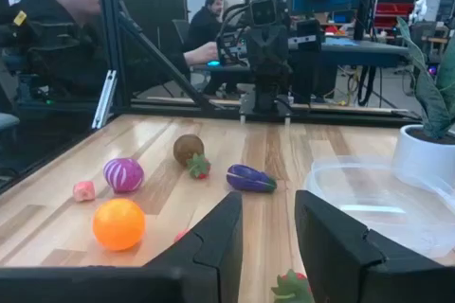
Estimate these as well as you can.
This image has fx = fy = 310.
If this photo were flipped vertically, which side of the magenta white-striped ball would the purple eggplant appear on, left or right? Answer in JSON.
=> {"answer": "right"}
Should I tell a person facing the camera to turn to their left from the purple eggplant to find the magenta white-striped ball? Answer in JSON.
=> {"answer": "no"}
